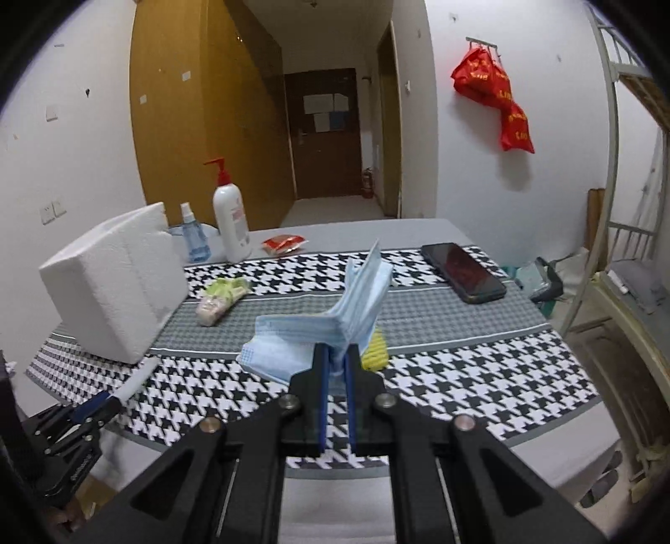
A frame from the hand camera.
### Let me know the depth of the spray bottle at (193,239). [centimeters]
46.8 cm, roughly.

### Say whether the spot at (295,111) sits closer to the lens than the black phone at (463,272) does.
No.

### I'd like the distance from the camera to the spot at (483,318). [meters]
Around 0.282 m.

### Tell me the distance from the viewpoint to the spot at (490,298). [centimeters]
Its depth is about 30.5 cm.

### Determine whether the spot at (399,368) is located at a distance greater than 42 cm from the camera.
No.

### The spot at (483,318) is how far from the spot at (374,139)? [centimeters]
About 346.7 cm.

